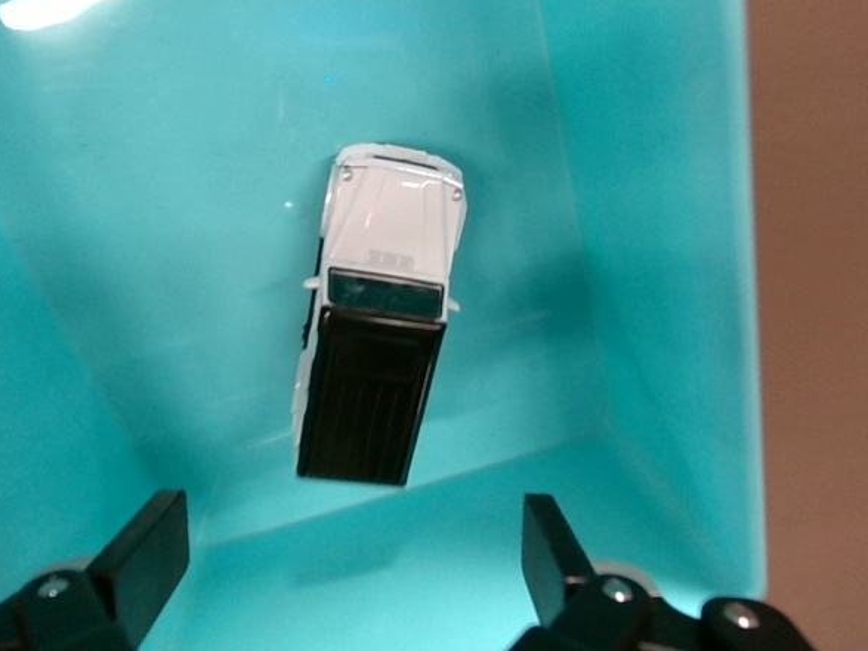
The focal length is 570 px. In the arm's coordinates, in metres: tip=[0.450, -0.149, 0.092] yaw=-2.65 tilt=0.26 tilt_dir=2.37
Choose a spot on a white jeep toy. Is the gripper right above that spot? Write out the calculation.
White jeep toy: at (382, 312)
Going straight down, the gripper lands at: (356, 421)
Offset right in the picture ≈ 0.011 m
Offset up in the picture ≈ 0.041 m
Picture right, in the arm's axes = (cos(yaw), sin(yaw)) = (cos(-2.65), sin(-2.65)) = (-0.882, -0.472)
Picture up, in the arm's axes = (-sin(yaw), cos(yaw)) = (0.472, -0.882)
Move = offset right × picture right + offset up × picture up = 0.011 × (-0.882, -0.472) + 0.041 × (0.472, -0.882) = (0.010, -0.041) m
Goal = tip + move = (0.450, -0.149) + (0.010, -0.041) = (0.460, -0.190) m
Distance to move = √(0.010² + (-0.041)²) = 0.042 m
Lined up (within 0.02 m)? 0.042 ≥ 0.02, so no
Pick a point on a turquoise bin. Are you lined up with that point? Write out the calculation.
Turquoise bin: at (55, 193)
Going straight down, the gripper lands at: (356, 421)
Offset right in the picture ≈ -0.111 m
Offset up in the picture ≈ 0.076 m
Picture right, in the arm's axes = (cos(yaw), sin(yaw)) = (cos(-2.65), sin(-2.65)) = (-0.882, -0.472)
Picture up, in the arm's axes = (-sin(yaw), cos(yaw)) = (0.472, -0.882)
Move = offset right × picture right + offset up × picture up = -0.111 × (-0.882, -0.472) + 0.076 × (0.472, -0.882) = (0.134, -0.015) m
Goal = tip + move = (0.450, -0.149) + (0.134, -0.015) = (0.584, -0.164) m
Distance to move = √(0.134² + (-0.015)²) = 0.135 m
Lined up (within 0.02 m)? 0.135 ≥ 0.02, so no
